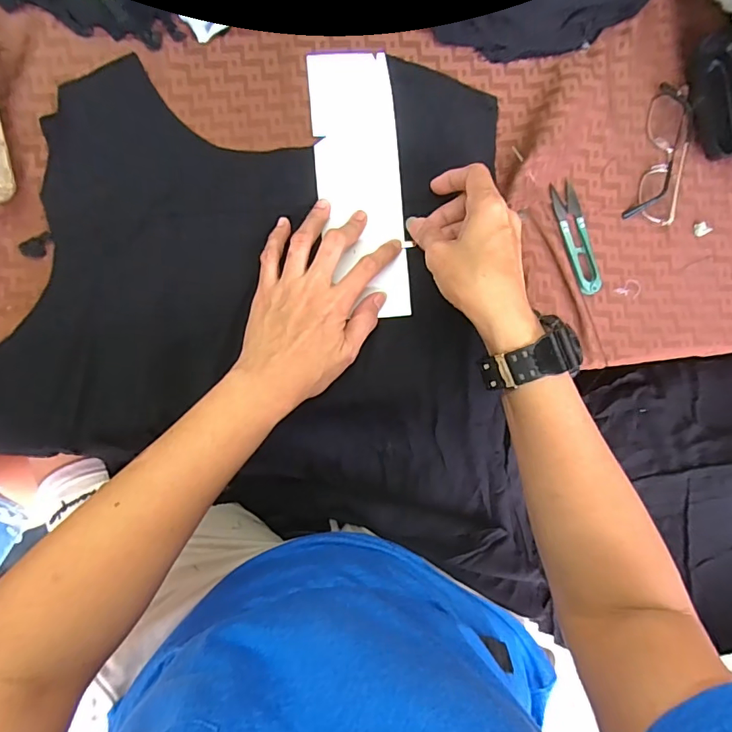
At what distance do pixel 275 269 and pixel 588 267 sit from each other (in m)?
0.28

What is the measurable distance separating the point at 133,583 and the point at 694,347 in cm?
48.3

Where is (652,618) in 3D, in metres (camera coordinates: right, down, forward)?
(0.169, 0.149, 0.270)

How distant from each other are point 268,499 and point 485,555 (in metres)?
0.26

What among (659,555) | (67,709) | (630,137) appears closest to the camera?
(67,709)

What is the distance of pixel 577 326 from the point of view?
40.7 centimetres

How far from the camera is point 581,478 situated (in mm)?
291

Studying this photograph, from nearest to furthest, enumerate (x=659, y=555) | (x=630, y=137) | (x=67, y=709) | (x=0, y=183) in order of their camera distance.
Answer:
(x=67, y=709)
(x=659, y=555)
(x=0, y=183)
(x=630, y=137)

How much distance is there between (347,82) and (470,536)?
43.9cm

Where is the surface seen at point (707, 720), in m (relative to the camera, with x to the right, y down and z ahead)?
(0.152, 0.158, 0.203)

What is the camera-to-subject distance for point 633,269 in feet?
1.37

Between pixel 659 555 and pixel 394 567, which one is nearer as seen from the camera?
pixel 659 555

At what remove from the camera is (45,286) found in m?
0.36

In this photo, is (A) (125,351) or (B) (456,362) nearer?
(A) (125,351)

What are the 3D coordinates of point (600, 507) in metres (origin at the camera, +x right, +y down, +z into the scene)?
(0.147, 0.088, 0.287)

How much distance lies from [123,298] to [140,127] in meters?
0.14

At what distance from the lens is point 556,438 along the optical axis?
0.30 meters

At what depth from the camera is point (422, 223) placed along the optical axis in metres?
0.38

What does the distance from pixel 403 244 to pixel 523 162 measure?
0.13 metres

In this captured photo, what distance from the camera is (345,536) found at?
452mm

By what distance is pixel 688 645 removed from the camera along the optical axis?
0.26m

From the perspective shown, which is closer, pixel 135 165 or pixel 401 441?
pixel 135 165

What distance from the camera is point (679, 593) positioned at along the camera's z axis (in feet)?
0.93
